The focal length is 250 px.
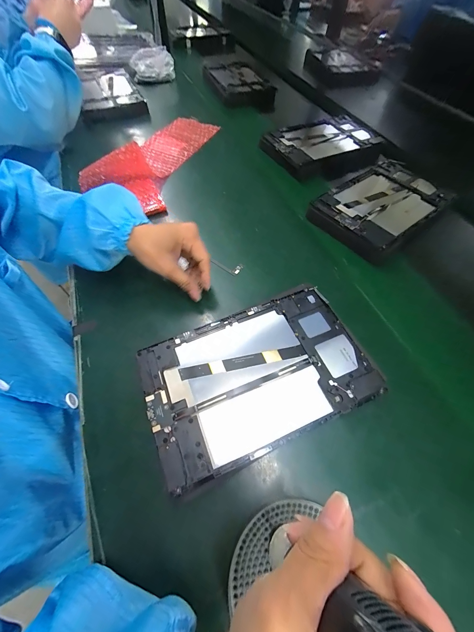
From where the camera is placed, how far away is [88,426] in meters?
0.266

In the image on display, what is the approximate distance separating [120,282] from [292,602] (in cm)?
37.5

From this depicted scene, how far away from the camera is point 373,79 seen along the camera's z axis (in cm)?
74.5

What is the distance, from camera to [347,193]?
1.438 ft

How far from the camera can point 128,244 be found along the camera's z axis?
0.969 feet

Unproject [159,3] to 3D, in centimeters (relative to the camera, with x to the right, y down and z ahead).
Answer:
(-22.6, -91.5, 72.5)

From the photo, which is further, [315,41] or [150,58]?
[315,41]

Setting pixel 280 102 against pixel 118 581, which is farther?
pixel 280 102

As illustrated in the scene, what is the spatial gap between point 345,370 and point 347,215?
10.51 inches

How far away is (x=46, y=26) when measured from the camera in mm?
502

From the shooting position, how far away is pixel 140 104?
619 mm

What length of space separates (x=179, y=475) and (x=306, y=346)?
181 millimetres

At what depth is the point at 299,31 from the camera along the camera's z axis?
1182mm

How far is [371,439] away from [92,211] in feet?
1.286

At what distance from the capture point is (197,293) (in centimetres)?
31.9

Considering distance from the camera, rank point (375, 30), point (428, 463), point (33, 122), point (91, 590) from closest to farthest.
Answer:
point (91, 590), point (428, 463), point (33, 122), point (375, 30)

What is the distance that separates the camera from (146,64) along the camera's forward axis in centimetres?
69.4

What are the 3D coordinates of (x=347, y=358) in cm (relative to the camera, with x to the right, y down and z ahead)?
(12.5, 4.8, 27.9)

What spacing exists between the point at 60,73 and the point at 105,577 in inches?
31.04

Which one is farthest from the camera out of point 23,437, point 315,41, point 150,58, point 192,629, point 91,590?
point 315,41

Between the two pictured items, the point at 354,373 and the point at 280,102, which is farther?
the point at 280,102

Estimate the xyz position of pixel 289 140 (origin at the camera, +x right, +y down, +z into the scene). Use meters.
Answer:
(0.114, -0.383, 0.542)

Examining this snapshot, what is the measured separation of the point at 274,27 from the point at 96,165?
1541mm
